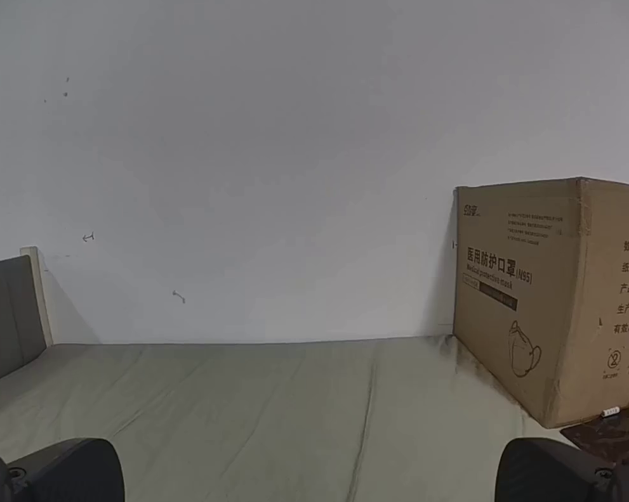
Let me know the depth of the point at x=346, y=224. Roughly is fine.
=> 1.13 meters.
What's the z-distance of the point at x=537, y=62 from the camera? Roughly is fine.
=> 1.05 meters, roughly.
Camera-to-point at x=11, y=290 range? Roughly is fine.
=> 0.94 meters, roughly.
